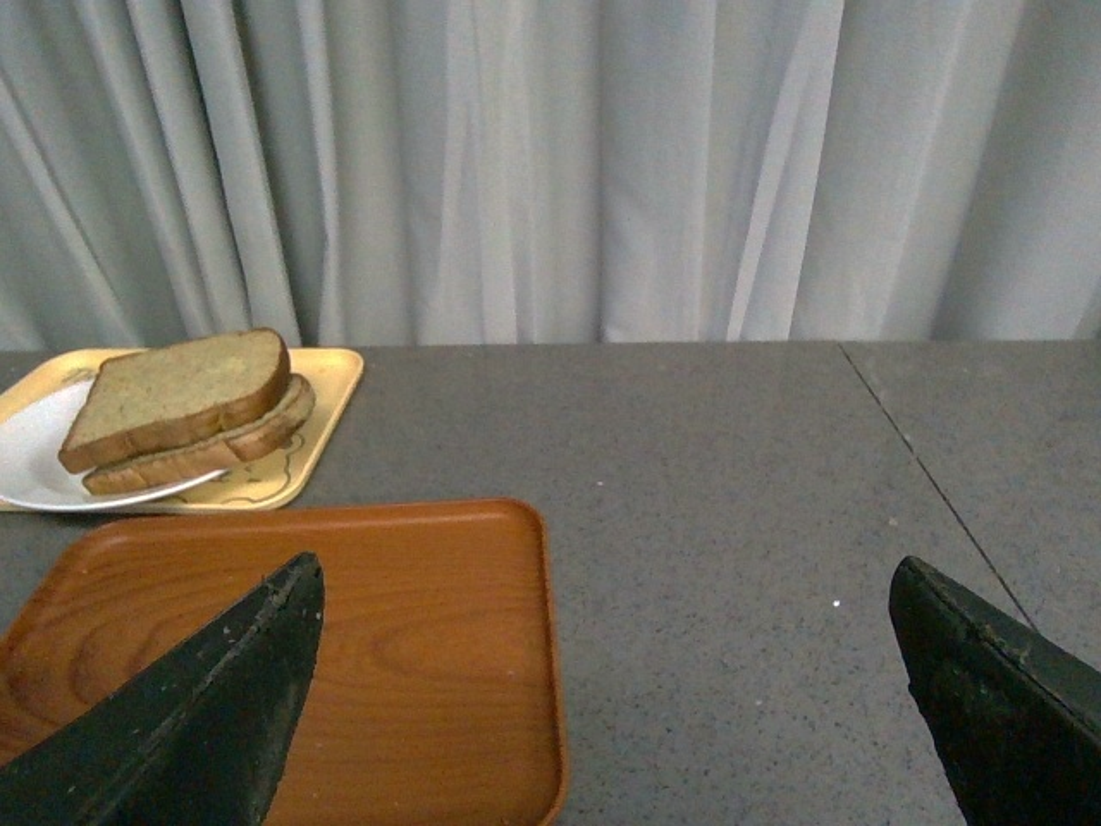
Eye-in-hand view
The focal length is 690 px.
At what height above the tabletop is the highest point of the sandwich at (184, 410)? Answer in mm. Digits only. 85
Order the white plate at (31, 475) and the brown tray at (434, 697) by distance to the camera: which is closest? brown tray
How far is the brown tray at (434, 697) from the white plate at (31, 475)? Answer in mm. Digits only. 387
